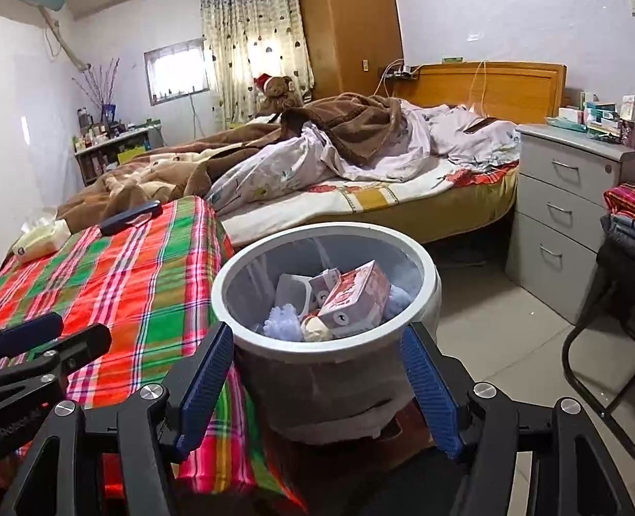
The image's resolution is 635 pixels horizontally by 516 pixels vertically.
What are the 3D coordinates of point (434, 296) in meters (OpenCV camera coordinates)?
(0.107, 0.036, 0.277)

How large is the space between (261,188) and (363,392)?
2.375ft

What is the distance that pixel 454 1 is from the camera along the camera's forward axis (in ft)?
4.110

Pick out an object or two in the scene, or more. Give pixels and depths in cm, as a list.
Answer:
- dark case (131, 216): 56.8 cm
- tissue pack (40, 240): 50.1 cm

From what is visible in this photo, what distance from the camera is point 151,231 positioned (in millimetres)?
531

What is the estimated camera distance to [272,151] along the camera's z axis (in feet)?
2.958

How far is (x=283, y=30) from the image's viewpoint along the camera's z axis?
7.531 ft

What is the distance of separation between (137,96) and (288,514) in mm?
3101

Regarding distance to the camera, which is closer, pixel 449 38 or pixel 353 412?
pixel 353 412

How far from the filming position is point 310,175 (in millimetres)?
975

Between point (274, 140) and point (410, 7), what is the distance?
5.545ft

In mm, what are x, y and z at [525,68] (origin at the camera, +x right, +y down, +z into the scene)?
(921, -822, 983)

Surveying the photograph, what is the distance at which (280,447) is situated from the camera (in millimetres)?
311

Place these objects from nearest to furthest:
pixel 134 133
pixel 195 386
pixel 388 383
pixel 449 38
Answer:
pixel 195 386 < pixel 388 383 < pixel 449 38 < pixel 134 133

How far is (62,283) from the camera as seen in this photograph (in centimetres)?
39.4

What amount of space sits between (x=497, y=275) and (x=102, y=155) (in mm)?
2897

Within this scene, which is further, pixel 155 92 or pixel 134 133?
pixel 155 92

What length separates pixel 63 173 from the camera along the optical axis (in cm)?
176.2
